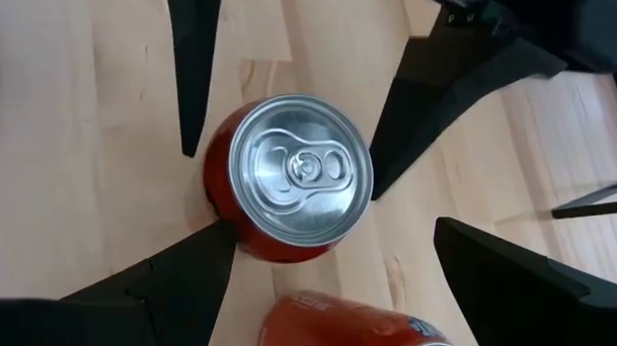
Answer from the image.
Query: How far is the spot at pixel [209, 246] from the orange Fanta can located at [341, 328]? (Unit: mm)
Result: 88mm
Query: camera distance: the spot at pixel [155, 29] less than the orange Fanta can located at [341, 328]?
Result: no
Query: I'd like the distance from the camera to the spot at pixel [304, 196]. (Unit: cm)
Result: 10.6cm
